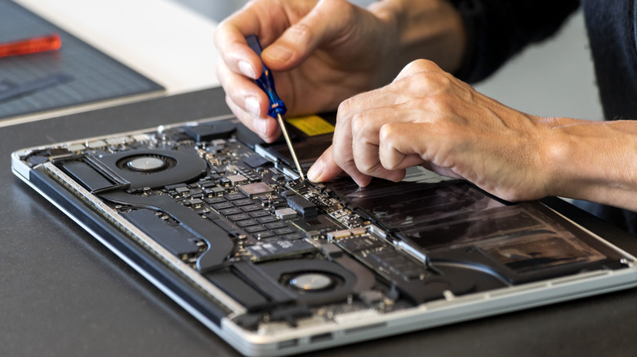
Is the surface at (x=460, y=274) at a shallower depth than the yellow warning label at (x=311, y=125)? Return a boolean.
true
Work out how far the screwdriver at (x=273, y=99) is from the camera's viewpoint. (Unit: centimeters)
79.5 centimeters
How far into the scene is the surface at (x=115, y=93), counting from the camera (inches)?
37.0 inches
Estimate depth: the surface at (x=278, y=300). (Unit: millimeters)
565 millimeters
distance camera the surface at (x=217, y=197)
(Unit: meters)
0.675 meters
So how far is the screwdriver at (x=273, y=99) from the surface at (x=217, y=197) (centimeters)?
13.7 centimeters
